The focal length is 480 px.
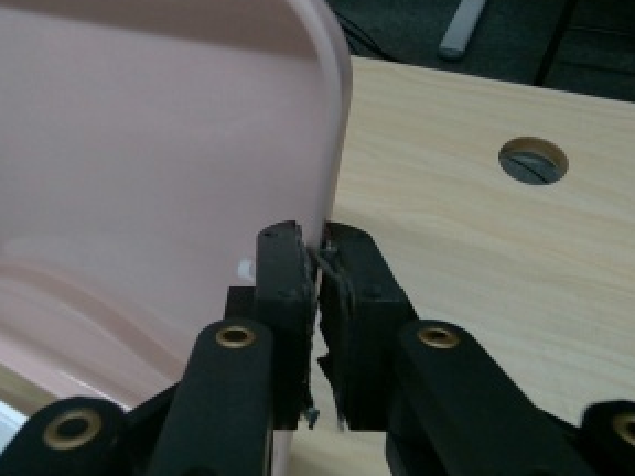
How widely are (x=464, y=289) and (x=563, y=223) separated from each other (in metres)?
0.091

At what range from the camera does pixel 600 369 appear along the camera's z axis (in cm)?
30.2

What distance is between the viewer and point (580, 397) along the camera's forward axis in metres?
0.294

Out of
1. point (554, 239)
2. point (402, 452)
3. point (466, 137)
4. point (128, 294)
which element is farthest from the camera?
point (466, 137)

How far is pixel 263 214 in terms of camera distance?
0.150 metres

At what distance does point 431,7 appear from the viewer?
1.531 meters

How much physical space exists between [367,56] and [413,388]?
148.6 centimetres

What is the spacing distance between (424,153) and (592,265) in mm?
144

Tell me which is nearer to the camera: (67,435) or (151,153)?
(67,435)

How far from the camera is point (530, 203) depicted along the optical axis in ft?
1.210

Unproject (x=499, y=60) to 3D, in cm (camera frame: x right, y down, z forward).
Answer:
(50.4, -49.8, 138.8)

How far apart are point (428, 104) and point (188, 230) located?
0.319m

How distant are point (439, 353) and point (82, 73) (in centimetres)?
15.5

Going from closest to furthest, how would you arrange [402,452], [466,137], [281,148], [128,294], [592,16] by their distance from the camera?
[402,452] < [281,148] < [128,294] < [466,137] < [592,16]

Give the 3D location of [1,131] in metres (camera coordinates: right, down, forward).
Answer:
(-0.127, -0.043, 0.178)

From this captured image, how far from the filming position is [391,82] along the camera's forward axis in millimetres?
449

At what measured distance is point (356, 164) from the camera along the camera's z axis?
39.9 cm

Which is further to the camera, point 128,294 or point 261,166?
point 128,294

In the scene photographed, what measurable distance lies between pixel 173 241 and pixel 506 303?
0.237 meters

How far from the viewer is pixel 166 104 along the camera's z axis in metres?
0.154

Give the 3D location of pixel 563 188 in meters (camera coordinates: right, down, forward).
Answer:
(0.181, -0.037, 0.374)

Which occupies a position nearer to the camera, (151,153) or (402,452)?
(402,452)

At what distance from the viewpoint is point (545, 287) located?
0.332m
